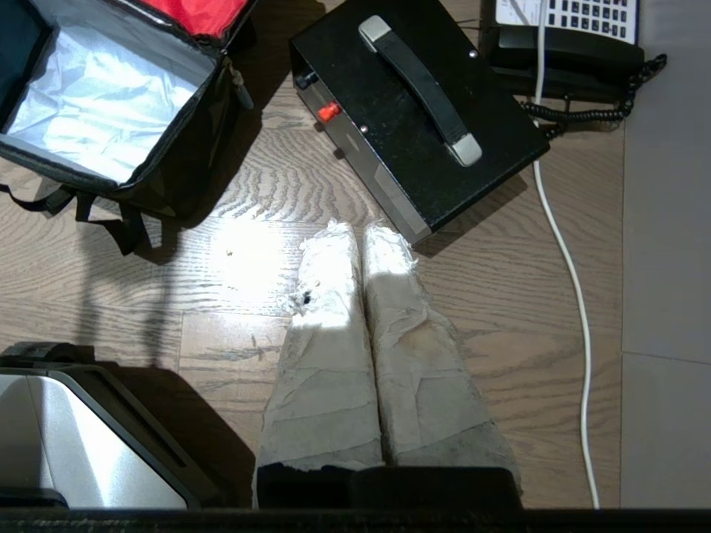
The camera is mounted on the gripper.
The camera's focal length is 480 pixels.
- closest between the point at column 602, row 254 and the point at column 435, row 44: The point at column 435, row 44
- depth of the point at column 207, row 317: 25.1 in
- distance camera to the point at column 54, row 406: 16.1 in
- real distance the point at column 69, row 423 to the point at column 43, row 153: 14.4 in
